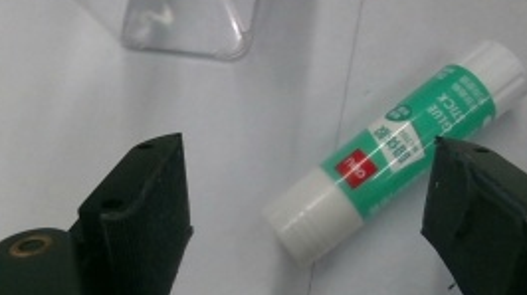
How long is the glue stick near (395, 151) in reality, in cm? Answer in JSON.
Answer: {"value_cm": 9.5}
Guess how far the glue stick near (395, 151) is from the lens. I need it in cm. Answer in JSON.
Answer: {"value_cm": 13.8}
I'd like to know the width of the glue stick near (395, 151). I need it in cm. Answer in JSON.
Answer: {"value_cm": 2.3}
